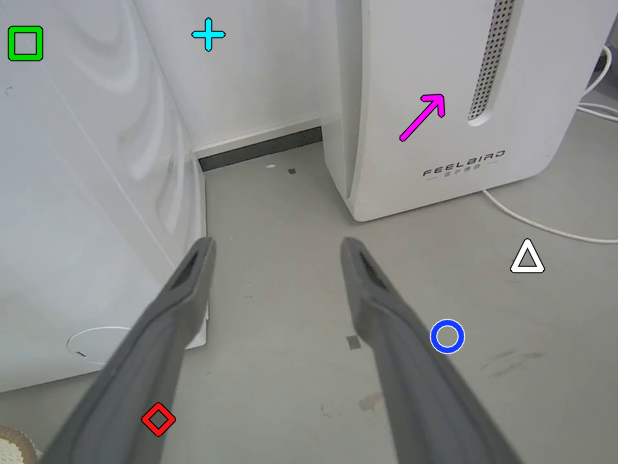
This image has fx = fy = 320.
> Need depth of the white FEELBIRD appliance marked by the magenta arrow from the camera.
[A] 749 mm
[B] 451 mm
B
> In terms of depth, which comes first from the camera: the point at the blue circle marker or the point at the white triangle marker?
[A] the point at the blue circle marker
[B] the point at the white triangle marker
A
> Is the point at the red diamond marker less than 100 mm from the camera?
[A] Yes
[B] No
A
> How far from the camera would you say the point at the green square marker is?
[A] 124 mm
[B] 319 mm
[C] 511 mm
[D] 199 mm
D
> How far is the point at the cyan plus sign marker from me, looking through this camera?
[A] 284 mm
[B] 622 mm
B
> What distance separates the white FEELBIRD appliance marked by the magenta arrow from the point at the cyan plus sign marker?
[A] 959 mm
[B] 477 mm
B
